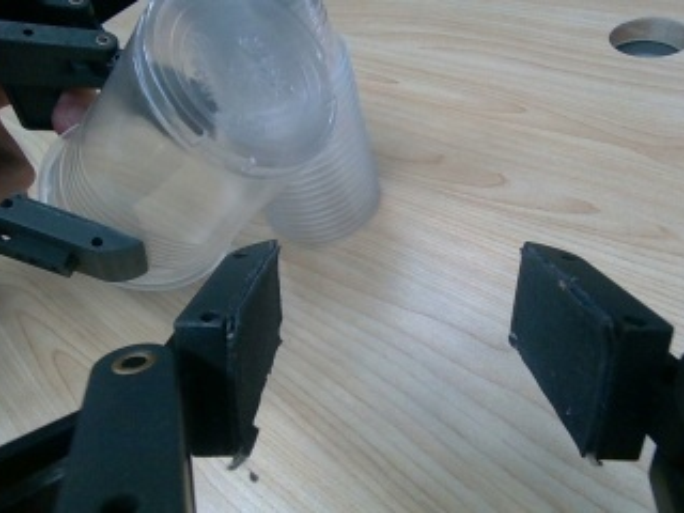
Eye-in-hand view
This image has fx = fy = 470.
camera range to point 358,413 - 20 centimetres.
depth at point 439,41 - 37 centimetres.
distance from camera to point 360,261 - 25 centimetres.
straight-line distance point 358,413 to point 360,261 - 8 centimetres.
range delta point 398,90 minus point 20,432 - 10 centimetres.
viewer distance to point 471,129 - 30 centimetres.
est. distance point 471,129 to point 398,90 - 7 centimetres.
point 112,219 range from camera - 14 centimetres.
